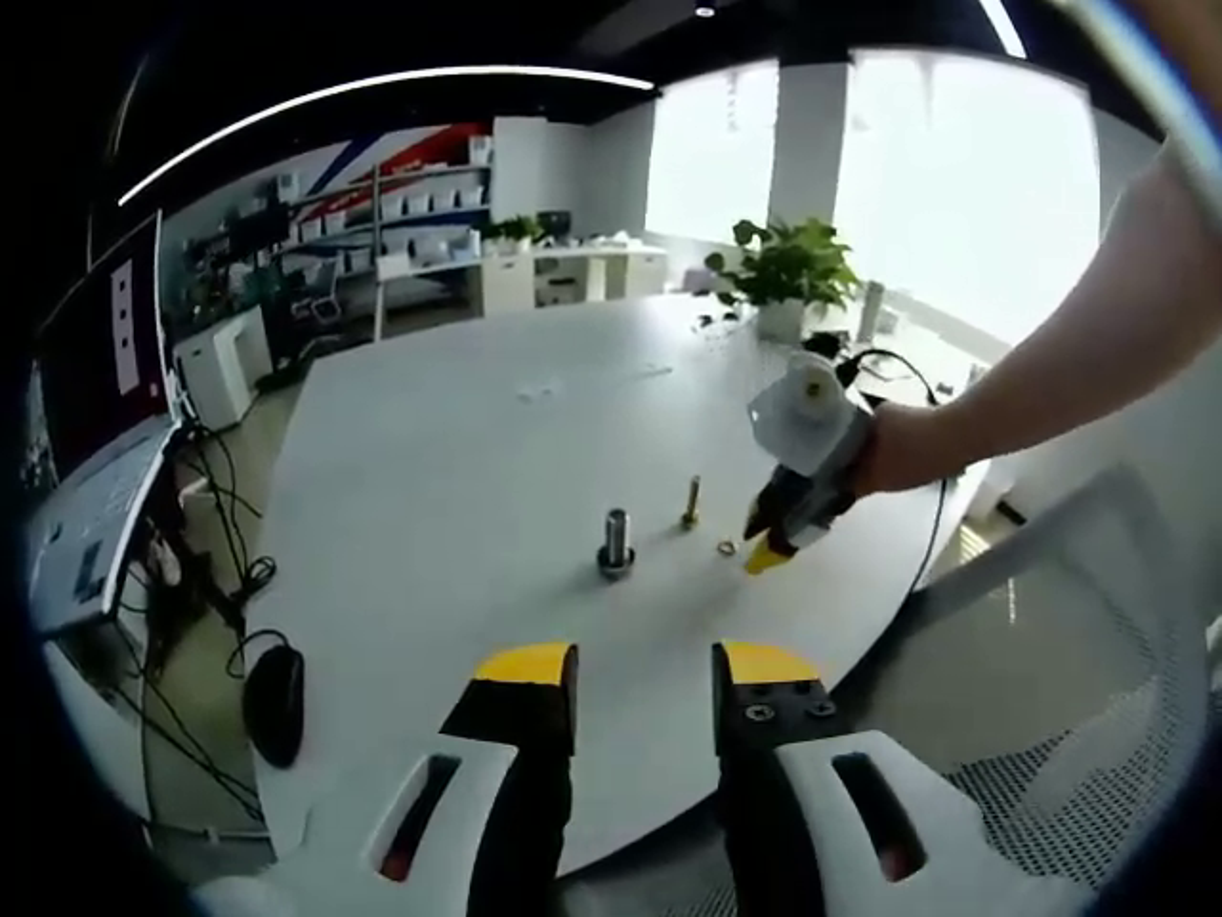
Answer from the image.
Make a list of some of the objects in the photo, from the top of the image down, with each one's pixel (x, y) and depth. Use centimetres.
1. green potted plant: [518, 232]; 288.6 cm
2. green potted plant: [785, 272]; 86.3 cm
3. white cabinet: [636, 274]; 321.7 cm
4. white cabinet: [506, 285]; 271.4 cm
5. mesh office chair: [319, 316]; 288.1 cm
6. silver metal bolt: [615, 556]; 34.3 cm

